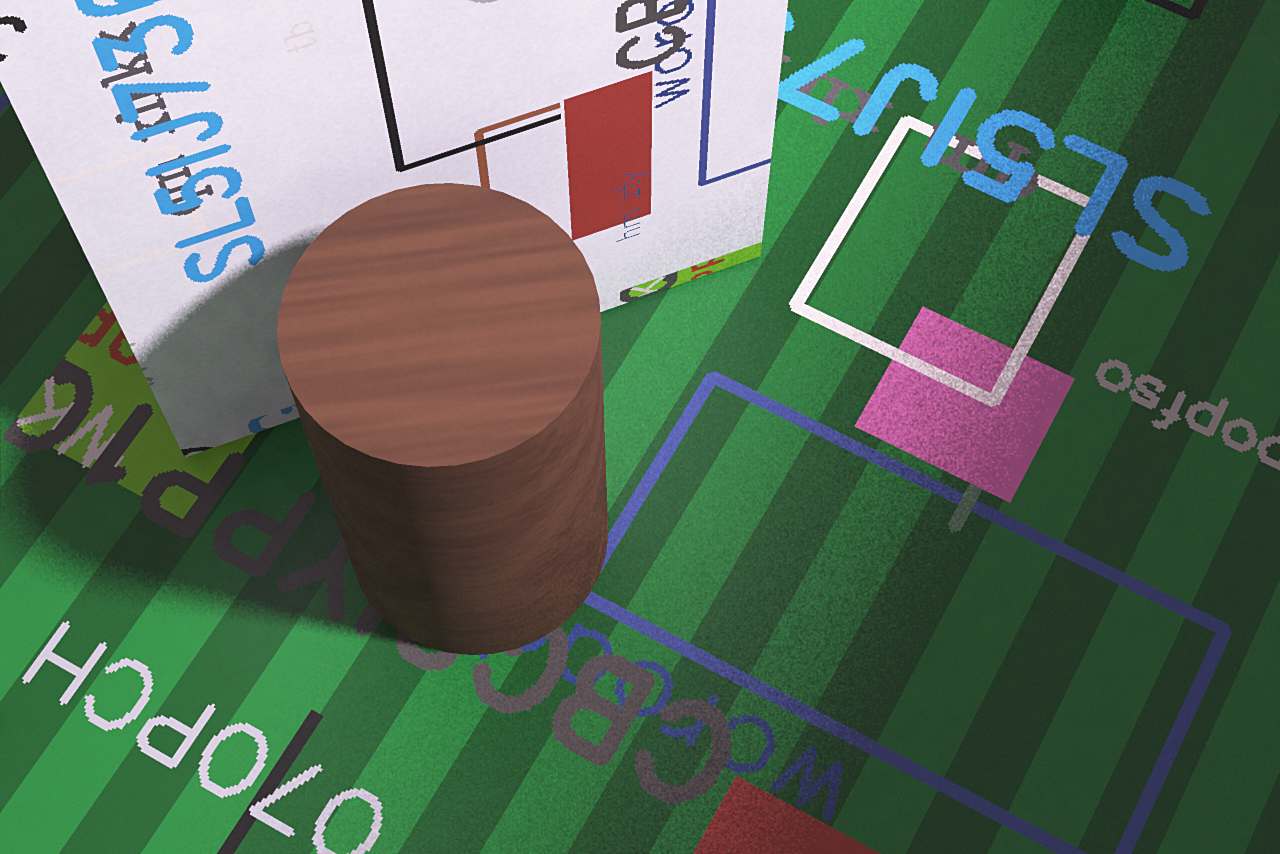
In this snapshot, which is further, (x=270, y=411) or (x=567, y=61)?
(x=270, y=411)

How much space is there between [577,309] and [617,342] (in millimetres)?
74

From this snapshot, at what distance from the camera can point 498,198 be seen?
24.8 cm

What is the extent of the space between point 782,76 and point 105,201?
13.4 centimetres

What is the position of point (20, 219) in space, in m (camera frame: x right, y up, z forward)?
(-0.101, 0.034, 0.325)

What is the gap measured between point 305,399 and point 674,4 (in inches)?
2.72

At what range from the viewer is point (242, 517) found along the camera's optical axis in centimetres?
30.2

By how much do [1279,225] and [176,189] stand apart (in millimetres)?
180

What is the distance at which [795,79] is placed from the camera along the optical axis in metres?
0.337

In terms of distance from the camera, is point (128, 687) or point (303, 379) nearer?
point (303, 379)

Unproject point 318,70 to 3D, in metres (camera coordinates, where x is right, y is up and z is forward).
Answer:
(-0.038, 0.043, 0.237)

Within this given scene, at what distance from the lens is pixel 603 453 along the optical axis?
0.270 metres

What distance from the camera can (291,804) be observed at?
28.3 cm

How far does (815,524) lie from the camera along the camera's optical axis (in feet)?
0.989

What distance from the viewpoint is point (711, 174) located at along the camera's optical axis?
0.293 meters

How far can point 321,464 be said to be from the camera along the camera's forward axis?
0.252 meters

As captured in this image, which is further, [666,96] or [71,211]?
[666,96]
